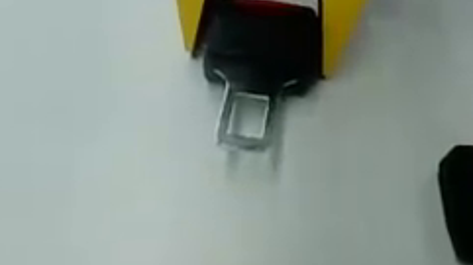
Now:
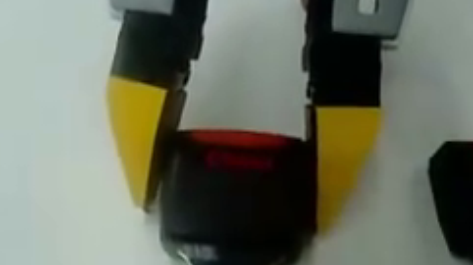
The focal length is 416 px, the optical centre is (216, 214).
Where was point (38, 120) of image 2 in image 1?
[50, 106]
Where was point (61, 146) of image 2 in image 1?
[73, 133]
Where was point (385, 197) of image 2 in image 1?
[395, 197]
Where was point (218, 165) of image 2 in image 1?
moved
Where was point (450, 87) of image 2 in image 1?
[463, 90]
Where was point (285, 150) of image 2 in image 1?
moved
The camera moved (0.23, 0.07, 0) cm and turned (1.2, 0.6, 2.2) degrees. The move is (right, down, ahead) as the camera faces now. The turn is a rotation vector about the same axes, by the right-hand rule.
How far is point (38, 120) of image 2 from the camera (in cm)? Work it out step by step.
Same point in image 1: (50, 106)
Lens distortion: too large to triangulate
Depth: about 18.5 cm
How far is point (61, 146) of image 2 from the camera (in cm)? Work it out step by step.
Same point in image 1: (73, 133)
Lens distortion: too large to triangulate
Depth: about 17.8 cm
